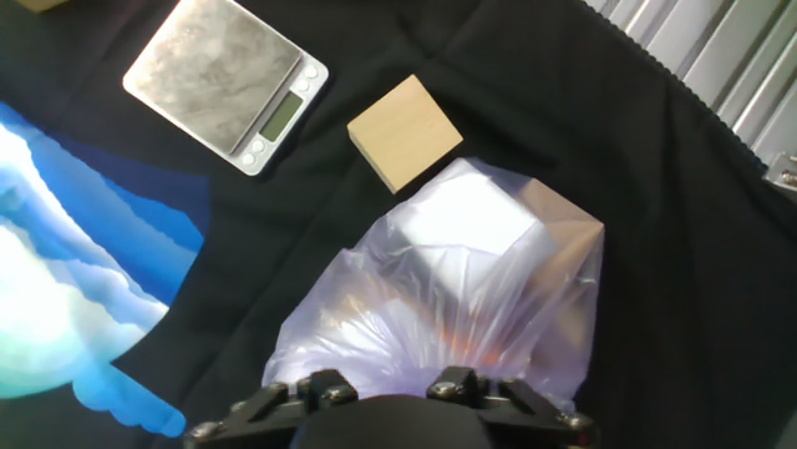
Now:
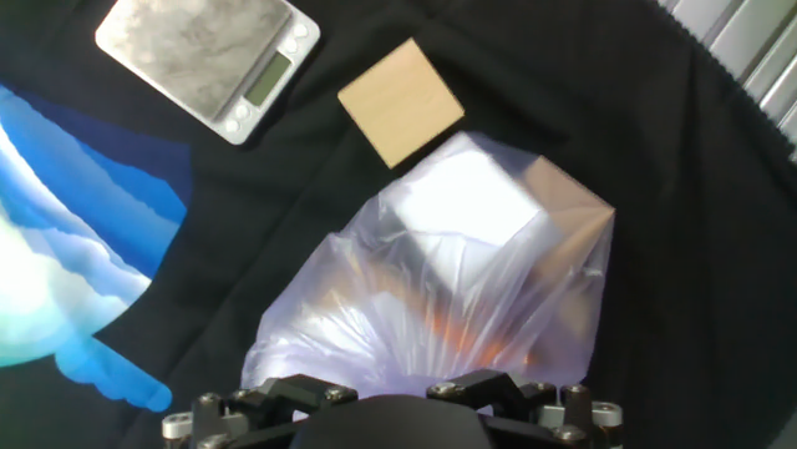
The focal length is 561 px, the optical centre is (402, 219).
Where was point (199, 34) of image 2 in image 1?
[218, 76]
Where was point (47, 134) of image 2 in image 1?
[74, 170]
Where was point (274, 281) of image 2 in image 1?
[286, 304]
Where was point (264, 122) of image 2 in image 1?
[278, 155]
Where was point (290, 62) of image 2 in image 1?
[302, 100]
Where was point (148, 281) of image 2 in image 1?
[166, 308]
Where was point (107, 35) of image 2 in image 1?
[133, 79]
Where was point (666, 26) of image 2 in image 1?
[642, 61]
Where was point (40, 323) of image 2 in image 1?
[60, 351]
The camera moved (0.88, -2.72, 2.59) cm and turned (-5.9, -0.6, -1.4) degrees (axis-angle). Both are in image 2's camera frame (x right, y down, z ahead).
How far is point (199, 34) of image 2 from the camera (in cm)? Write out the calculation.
Match in image 1: (218, 76)
Lens distortion: small
Without the rotation = (218, 76) rotated by (5.9, 0.6, 1.4) degrees = (223, 9)
Disparity in y = 9 - 34 = -25 px
Pixels from centre = 9 - 219 = -210 px
Depth = (focal length × move down - pixels from centre × move ahead) / disparity = (561 × (-2.72) - (-210) × 2.59) / (-25) = (-1525.92 - (-543.9)) / (-25) = -982.02 / (-25) = 39.3 cm
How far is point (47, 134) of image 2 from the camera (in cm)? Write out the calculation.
Match in image 1: (74, 170)
Lens distortion: small
Without the rotation = (74, 170) rotated by (5.9, 0.6, 1.4) degrees = (79, 103)
Disparity in x = 79 - 47 = 32 px
Pixels from centre = 79 - 402 = -323 px
Depth = (focal length × move right - pixels from centre × move ahead) / disparity = (561 × 0.88 - (-323) × 2.59) / 32 = (493.68 - (-836.57)) / 32 = 1330.25 / 32 = 41.6 cm
